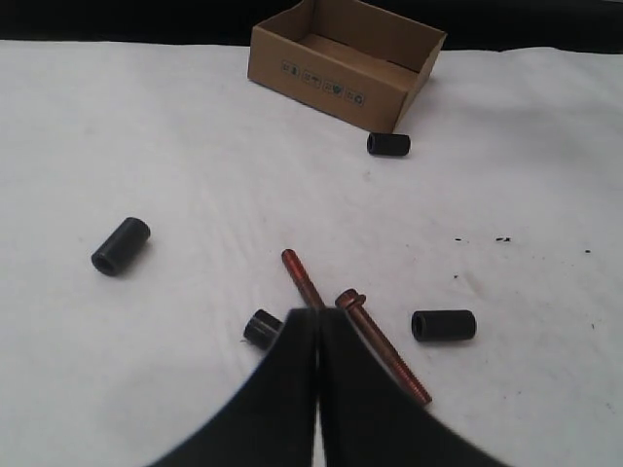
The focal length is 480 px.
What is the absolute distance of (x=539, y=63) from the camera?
591 millimetres

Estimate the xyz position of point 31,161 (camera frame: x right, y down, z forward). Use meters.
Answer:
(-0.186, -0.034, 0.323)

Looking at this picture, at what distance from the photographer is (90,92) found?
386 millimetres

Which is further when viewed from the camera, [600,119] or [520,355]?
[600,119]

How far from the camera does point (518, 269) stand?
1.094ft

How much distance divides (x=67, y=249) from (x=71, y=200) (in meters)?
0.040

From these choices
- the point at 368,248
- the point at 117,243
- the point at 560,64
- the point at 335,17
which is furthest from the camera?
the point at 560,64

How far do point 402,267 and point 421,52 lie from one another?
0.900 feet

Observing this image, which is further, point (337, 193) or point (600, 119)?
point (600, 119)

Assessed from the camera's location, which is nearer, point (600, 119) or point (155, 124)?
point (155, 124)

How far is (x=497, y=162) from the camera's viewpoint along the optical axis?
42.1 cm

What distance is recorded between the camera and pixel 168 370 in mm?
239

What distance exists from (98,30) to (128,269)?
302 mm

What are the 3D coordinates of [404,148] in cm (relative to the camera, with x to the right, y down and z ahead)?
(7.6, -5.3, 39.7)

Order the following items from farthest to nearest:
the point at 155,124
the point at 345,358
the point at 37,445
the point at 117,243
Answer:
the point at 155,124, the point at 117,243, the point at 37,445, the point at 345,358

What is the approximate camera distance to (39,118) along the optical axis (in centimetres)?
35.5

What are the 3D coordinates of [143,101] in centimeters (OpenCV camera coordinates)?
(-13.6, -9.0, 39.1)

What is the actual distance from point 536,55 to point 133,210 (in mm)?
532

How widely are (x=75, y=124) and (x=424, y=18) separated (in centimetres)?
42.5

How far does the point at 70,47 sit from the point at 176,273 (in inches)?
10.63

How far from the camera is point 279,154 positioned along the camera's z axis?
0.376 m

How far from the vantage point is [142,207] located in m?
0.311

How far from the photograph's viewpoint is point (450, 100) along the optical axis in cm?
48.6
